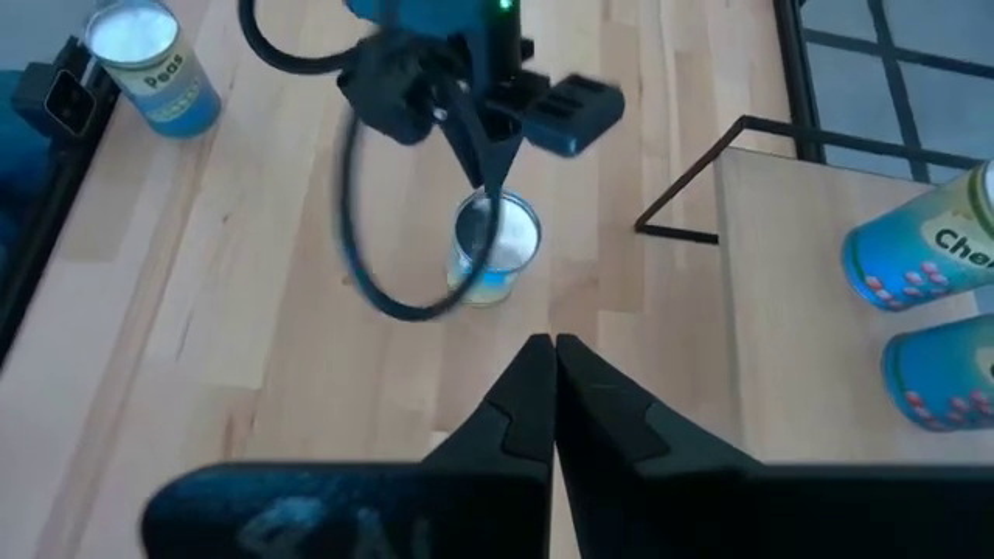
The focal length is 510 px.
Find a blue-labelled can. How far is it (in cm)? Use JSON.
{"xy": [135, 41], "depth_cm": 38.6}
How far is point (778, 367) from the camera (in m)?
0.327
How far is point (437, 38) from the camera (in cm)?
24.6
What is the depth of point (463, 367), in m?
0.439
